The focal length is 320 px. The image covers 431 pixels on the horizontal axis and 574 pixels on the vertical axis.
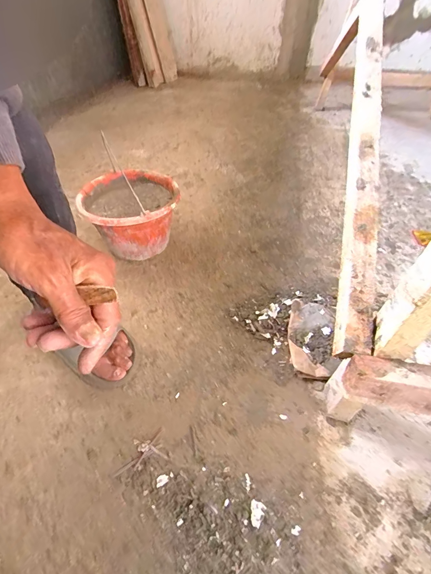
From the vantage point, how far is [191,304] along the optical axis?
739 millimetres

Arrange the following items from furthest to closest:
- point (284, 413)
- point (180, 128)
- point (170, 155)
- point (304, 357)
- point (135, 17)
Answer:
1. point (135, 17)
2. point (180, 128)
3. point (170, 155)
4. point (304, 357)
5. point (284, 413)

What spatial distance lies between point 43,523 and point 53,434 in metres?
0.120

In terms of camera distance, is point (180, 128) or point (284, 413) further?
point (180, 128)

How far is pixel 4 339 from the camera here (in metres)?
0.679

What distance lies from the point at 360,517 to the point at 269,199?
2.814 feet

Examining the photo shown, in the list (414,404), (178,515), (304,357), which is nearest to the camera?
(414,404)

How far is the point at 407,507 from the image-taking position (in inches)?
18.55

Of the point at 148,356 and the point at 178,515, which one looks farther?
the point at 148,356

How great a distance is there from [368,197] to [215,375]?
412mm

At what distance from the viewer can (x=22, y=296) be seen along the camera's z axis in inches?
29.81

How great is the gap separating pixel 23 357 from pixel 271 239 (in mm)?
658

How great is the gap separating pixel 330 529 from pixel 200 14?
2411 mm

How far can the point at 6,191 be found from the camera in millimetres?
228

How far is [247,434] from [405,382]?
0.862 feet

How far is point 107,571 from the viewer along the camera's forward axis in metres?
0.436

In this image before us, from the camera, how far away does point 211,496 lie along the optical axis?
0.487 metres

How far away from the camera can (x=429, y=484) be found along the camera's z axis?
489 mm

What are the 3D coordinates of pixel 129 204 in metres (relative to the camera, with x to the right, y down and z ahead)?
(-0.213, -0.208, 0.780)

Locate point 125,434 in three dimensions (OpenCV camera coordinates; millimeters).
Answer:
(-147, 242, 547)

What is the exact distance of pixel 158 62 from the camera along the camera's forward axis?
6.102 feet

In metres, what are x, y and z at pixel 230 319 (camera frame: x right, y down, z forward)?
(0.033, 0.069, 0.703)

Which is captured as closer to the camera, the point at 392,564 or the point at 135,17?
the point at 392,564
